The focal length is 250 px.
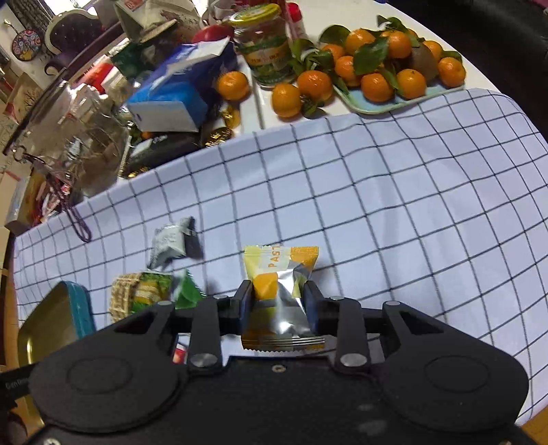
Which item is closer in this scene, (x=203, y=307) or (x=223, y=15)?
(x=203, y=307)

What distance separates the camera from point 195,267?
0.839ft

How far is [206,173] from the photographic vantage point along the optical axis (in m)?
0.279

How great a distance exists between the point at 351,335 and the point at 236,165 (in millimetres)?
242

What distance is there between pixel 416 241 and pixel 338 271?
3.03 inches

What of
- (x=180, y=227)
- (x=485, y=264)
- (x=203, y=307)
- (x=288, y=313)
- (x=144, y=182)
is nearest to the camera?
(x=203, y=307)

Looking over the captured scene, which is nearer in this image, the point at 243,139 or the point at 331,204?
the point at 331,204

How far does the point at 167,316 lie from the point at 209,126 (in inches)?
11.83

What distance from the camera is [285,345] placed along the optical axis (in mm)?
127

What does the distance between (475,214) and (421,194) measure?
0.206ft

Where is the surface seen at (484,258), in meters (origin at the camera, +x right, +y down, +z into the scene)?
(0.189, 0.031, 0.180)

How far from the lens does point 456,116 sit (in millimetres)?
242

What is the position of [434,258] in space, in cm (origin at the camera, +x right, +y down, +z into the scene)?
(13.6, 3.0, 19.6)

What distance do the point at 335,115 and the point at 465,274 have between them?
9.15 inches

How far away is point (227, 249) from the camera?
0.254 meters

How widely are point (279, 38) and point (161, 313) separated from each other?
13.13 inches

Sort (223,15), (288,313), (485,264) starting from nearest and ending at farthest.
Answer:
(288,313), (485,264), (223,15)

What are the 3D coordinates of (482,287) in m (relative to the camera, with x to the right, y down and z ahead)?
(0.181, 0.056, 0.171)

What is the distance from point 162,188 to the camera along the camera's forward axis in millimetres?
283

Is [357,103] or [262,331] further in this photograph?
[357,103]

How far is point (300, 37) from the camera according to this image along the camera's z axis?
1.131ft

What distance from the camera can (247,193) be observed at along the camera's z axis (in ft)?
0.901

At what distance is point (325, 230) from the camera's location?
0.235m
